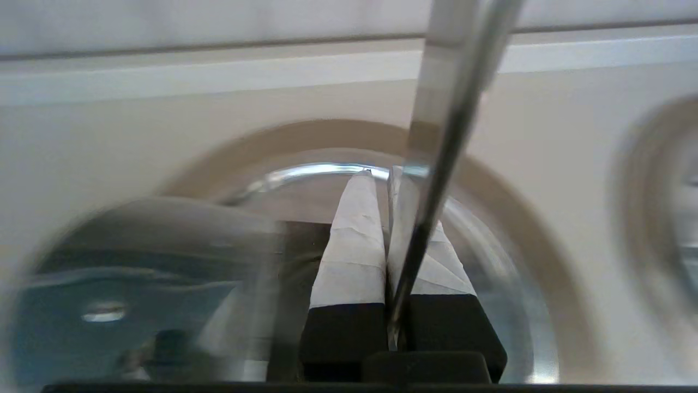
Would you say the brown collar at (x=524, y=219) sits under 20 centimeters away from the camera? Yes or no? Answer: No
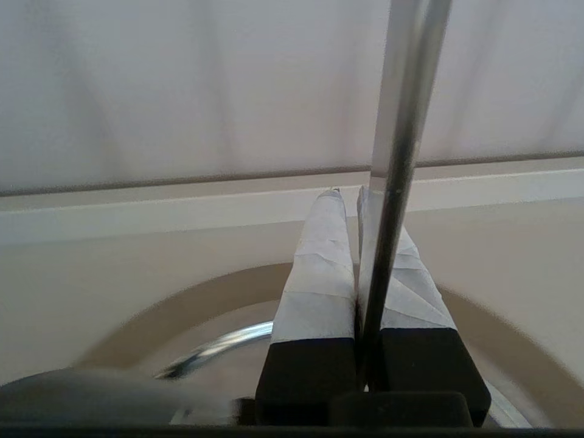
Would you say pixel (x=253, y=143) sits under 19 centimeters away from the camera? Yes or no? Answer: No
